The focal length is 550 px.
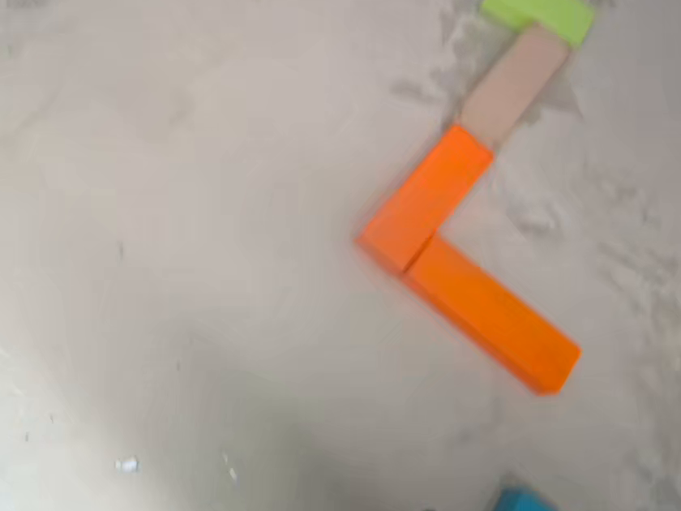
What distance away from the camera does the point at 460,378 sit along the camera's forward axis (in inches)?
12.77

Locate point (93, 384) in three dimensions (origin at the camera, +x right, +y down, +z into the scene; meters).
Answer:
(-0.122, 0.061, 0.253)

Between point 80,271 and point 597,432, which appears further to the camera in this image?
point 597,432

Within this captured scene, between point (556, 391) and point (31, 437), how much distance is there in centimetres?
26.5

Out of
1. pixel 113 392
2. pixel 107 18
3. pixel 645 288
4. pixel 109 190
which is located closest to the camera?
pixel 113 392

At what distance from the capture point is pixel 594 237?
37.9cm

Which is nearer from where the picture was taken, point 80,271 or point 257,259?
point 80,271

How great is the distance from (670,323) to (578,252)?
0.189 ft

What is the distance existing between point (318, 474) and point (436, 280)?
0.11 m

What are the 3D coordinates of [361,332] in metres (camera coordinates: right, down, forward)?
(0.008, 0.039, 0.312)

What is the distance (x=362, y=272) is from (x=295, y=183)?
0.06 m

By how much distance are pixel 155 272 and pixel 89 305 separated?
0.128ft

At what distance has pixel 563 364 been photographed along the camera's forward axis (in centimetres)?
33.0

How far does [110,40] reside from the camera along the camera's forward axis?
0.31 metres

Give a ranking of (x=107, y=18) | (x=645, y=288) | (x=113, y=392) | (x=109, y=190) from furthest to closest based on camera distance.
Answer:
(x=645, y=288)
(x=107, y=18)
(x=109, y=190)
(x=113, y=392)

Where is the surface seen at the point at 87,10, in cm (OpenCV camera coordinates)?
(-15.6, -14.5, 31.3)

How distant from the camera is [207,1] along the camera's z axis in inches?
13.52

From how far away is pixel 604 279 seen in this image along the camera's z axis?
373 millimetres

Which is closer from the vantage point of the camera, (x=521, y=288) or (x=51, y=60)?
(x=51, y=60)

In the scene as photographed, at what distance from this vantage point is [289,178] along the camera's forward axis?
1.066ft

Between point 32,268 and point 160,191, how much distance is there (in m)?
0.08

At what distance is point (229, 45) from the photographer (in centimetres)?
33.8

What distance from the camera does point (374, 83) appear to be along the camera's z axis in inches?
14.33
